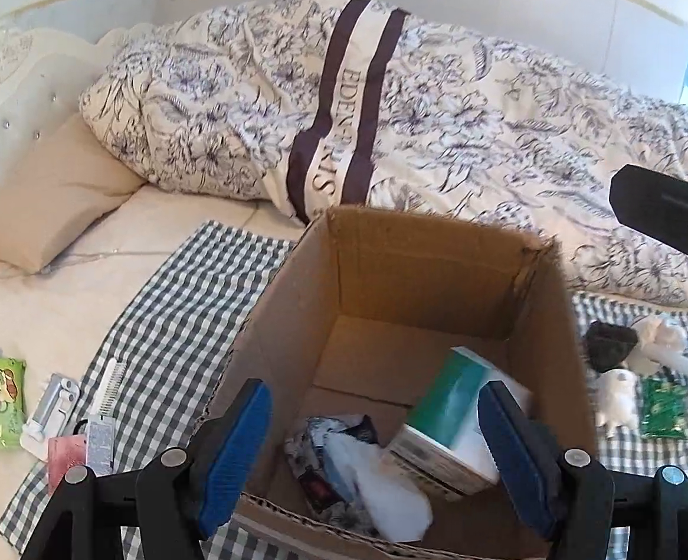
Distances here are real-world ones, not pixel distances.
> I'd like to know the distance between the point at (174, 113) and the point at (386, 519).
Roughly 26.6 inches in a straight line.
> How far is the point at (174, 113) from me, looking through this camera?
It's roughly 22.1 inches from the lens.
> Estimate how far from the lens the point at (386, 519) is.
That's 8.1 inches.
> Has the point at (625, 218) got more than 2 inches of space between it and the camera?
Yes.
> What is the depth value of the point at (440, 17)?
Estimated at 35.6 inches.
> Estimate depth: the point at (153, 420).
Looks like 12.5 inches.
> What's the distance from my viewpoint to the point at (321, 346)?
Depth: 15.2 inches.
